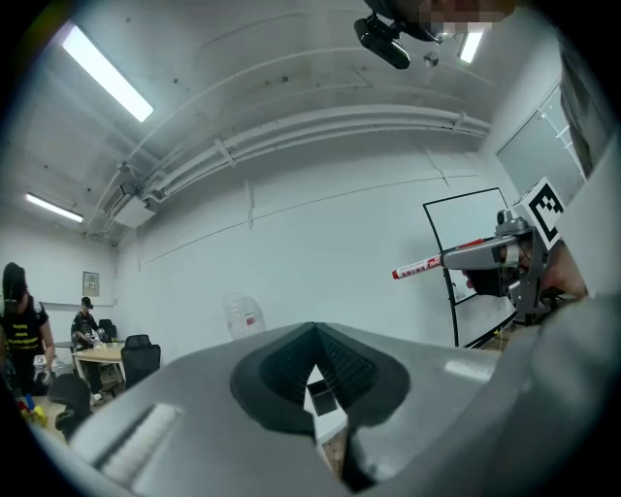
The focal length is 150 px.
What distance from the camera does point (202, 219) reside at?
66.21 inches

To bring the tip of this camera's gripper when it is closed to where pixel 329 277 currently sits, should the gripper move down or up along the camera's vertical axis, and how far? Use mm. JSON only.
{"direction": "down", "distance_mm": 209}

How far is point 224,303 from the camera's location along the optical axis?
113.6 cm

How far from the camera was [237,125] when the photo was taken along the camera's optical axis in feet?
4.279

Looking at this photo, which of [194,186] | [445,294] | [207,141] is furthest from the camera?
[194,186]

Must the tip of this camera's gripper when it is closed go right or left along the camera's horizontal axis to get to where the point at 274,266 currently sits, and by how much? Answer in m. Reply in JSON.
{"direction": "left", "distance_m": 0.387}

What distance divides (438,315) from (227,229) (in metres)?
2.477

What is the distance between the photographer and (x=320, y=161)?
1.629 m

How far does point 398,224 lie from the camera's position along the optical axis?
52.95 inches

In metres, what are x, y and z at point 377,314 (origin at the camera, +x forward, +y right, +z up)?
(1.217, 0.606, -0.610)

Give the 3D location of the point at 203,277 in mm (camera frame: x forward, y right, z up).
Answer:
(1513, -1313, -341)

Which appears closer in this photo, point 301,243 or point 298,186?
point 301,243

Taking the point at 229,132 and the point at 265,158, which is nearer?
the point at 229,132

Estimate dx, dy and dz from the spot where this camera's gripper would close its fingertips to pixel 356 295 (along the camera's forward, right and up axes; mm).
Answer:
(1169, 400, -376)

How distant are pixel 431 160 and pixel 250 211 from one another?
242.6cm

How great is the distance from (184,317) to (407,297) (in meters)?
2.615

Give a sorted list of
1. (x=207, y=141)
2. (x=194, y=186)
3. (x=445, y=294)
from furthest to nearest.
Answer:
(x=194, y=186) > (x=207, y=141) > (x=445, y=294)

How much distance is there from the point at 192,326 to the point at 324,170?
99.90 inches

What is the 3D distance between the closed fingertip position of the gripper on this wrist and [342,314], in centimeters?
130.4

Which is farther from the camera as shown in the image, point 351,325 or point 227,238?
point 227,238

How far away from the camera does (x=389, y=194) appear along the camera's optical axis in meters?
1.416

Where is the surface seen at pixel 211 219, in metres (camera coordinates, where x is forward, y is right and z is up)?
(1.659, -1.310, 0.378)

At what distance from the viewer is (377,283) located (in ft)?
4.171

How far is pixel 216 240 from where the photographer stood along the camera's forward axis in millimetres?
1574

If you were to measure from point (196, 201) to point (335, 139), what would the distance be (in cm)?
216.1

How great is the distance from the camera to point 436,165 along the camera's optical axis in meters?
1.438

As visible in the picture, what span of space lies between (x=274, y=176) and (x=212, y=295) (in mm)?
1608
